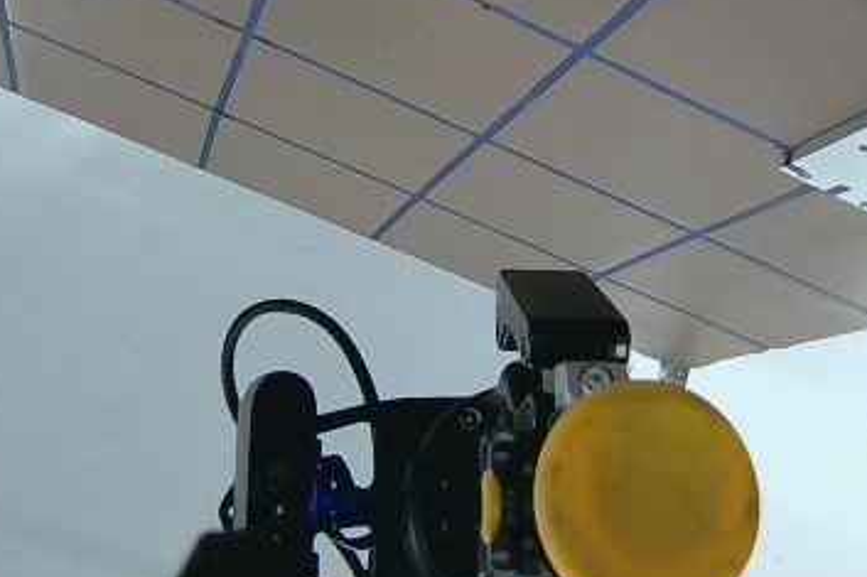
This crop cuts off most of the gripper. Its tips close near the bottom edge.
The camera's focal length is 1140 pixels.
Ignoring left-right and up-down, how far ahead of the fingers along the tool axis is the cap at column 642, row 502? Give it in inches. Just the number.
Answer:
2.6
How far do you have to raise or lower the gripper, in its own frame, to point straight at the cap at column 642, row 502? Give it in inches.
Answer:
down 0.8
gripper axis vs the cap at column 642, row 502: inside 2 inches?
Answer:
yes
